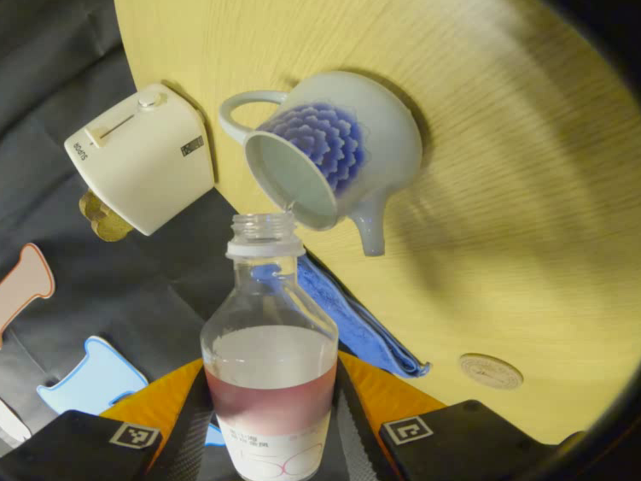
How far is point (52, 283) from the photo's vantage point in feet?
1.128

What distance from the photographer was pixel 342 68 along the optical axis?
0.124 metres

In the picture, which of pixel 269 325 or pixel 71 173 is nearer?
pixel 269 325

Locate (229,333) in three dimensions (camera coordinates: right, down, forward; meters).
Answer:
(-0.035, 0.042, 0.097)

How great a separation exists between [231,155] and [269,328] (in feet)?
1.053

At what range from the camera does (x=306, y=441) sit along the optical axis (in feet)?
0.338

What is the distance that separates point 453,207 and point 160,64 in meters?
0.362

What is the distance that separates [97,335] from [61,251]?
214mm

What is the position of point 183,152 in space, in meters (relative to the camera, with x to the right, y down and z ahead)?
(-0.168, -0.128, 0.295)

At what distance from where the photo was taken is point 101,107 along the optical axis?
0.425 m

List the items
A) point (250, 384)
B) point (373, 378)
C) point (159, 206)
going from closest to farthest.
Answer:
point (250, 384), point (373, 378), point (159, 206)

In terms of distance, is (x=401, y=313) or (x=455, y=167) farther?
(x=401, y=313)

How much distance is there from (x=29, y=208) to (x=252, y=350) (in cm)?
68.1

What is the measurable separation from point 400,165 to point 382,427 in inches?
4.81

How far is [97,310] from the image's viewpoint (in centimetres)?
37.3

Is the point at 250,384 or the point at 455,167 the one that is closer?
the point at 250,384

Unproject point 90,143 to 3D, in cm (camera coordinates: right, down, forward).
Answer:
(-25.5, -13.1, 20.9)

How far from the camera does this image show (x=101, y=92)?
0.422 metres

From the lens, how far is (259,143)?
12.1 cm

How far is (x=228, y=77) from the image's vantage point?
187 millimetres

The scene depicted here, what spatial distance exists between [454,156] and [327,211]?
0.263ft

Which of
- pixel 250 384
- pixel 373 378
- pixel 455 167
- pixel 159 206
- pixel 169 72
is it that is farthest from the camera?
pixel 159 206

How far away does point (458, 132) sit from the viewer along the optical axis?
0.117 metres
